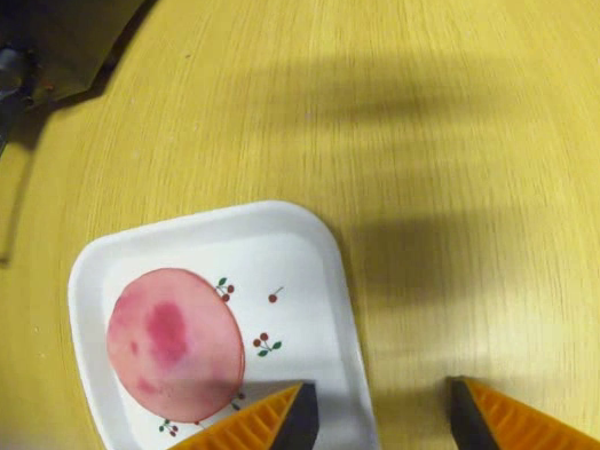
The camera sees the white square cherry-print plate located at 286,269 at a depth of 6.5 in.
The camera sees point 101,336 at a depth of 7.4 in.
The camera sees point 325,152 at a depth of 6.9 in.
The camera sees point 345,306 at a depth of 5.8 in.
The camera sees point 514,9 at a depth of 6.5 in.
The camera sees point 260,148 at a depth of 7.3 in.
